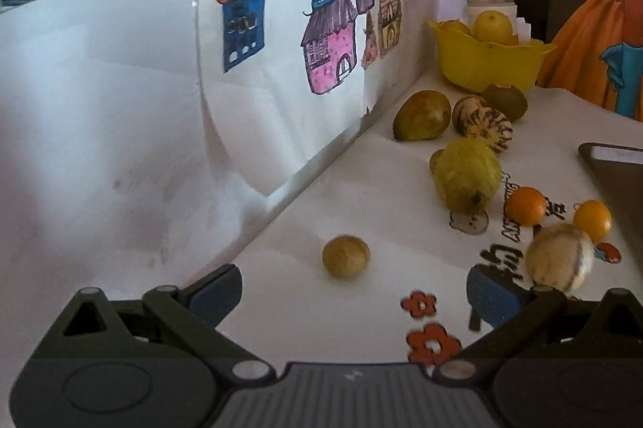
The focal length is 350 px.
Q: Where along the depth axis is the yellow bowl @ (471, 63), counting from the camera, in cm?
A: About 47.3 centimeters
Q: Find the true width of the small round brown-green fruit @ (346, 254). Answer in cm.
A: About 2.8 centimeters
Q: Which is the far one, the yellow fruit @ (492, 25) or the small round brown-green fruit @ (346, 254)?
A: The yellow fruit
